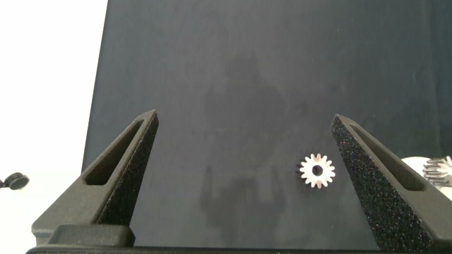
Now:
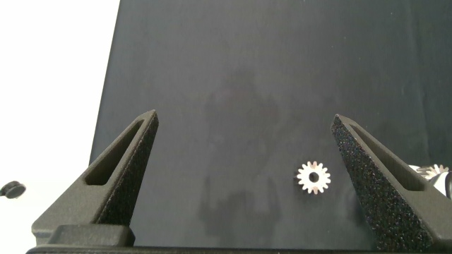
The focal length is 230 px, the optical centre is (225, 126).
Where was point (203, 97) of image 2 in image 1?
[200, 86]
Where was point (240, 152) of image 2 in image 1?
[240, 144]
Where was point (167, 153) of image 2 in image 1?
[164, 146]
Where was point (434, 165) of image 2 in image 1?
[447, 157]
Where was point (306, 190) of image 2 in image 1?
[309, 184]
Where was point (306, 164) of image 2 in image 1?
[309, 156]
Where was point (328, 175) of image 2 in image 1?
[333, 168]
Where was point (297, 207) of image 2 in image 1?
[300, 201]
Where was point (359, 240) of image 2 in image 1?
[364, 234]
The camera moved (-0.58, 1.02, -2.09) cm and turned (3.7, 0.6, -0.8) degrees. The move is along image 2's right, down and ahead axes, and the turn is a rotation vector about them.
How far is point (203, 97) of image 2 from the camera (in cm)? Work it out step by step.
Match in image 1: (200, 86)
Lens distortion: small
Corrected for the turn = (200, 86) rotated by (-3.7, -0.6, 0.8) degrees = (198, 101)
Disparity in x = 198 − 203 = -5 px, too small to triangulate
Estimated depth ≈ 44.0 cm
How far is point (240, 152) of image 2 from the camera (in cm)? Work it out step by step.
Match in image 1: (240, 144)
Lens distortion: small
Corrected for the turn = (240, 144) rotated by (-3.7, -0.6, 0.8) degrees = (237, 159)
Disparity in y = 159 − 152 = 7 px, too small to triangulate
Estimated depth ≈ 40.8 cm
